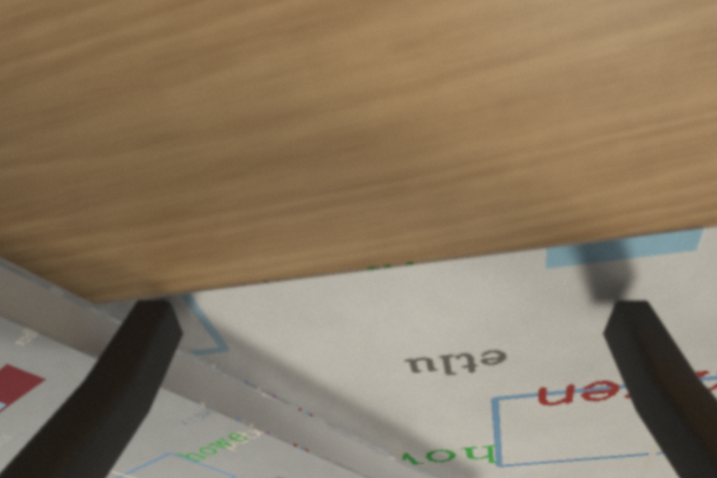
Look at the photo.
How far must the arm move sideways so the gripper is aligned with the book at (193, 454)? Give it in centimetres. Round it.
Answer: 6 to the left
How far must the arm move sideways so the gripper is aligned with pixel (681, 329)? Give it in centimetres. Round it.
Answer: 7 to the right
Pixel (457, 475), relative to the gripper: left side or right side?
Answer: right
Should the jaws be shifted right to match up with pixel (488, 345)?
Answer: Yes
